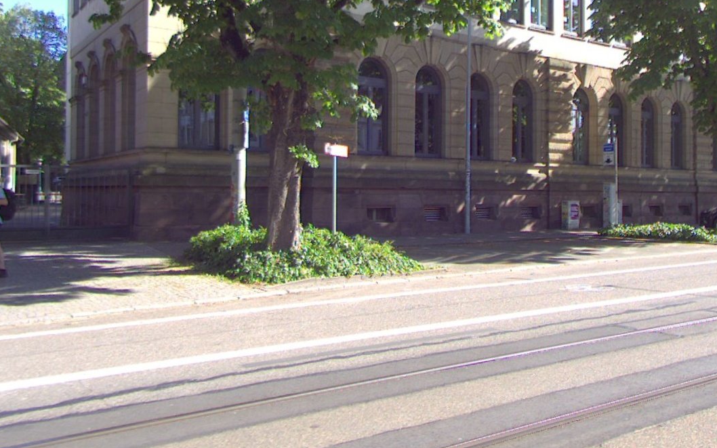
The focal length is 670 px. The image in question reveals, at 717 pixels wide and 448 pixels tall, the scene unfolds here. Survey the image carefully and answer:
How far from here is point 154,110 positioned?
17.4 m

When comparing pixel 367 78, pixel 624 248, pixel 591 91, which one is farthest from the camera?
pixel 591 91

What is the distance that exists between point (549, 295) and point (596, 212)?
17711 millimetres

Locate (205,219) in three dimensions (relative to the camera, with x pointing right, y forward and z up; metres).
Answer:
(-4.14, 18.17, 0.14)

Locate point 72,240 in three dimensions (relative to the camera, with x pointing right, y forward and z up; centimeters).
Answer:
(-705, 1668, -38)

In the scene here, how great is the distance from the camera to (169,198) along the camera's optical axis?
57.7 ft

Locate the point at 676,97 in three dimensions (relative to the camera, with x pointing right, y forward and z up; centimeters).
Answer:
(1453, 2990, 554)

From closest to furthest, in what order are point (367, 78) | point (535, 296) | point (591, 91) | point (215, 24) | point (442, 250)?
1. point (535, 296)
2. point (215, 24)
3. point (442, 250)
4. point (367, 78)
5. point (591, 91)

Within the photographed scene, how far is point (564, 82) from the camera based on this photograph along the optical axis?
25.1m

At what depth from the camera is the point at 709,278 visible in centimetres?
1159

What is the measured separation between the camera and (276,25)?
10.9m

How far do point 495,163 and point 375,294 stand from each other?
14.4 m

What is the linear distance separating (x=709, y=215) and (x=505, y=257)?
14.6 meters

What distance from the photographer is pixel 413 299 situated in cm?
968

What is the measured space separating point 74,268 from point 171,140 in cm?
600

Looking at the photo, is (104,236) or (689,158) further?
(689,158)

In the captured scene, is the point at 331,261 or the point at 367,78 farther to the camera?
the point at 367,78

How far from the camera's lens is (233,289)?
10.8 m

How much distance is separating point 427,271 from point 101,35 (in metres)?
13.9

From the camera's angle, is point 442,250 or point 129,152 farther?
point 129,152

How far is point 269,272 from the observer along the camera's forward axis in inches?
455

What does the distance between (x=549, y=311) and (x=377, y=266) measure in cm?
464

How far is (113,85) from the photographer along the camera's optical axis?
19.7 m
